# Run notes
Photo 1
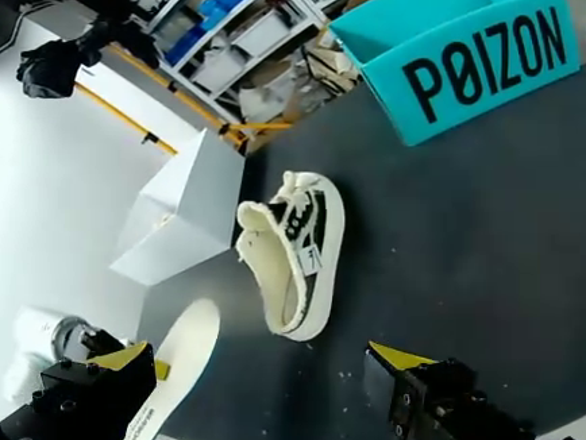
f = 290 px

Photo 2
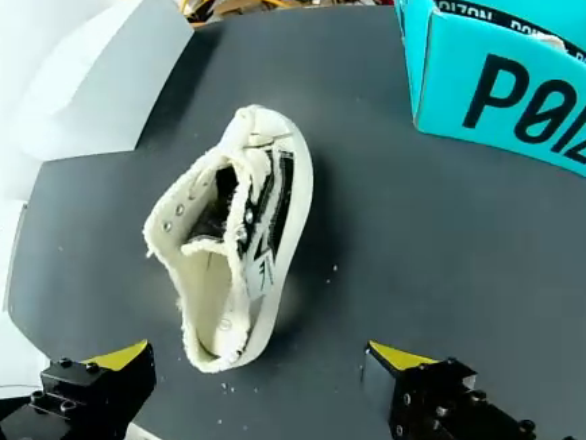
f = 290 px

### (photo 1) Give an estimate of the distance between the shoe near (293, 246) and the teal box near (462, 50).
Somewhere around 34.7 centimetres.

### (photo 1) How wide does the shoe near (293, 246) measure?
My estimate is 13.8 centimetres.

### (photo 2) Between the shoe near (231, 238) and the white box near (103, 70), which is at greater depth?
The white box is the more distant one.

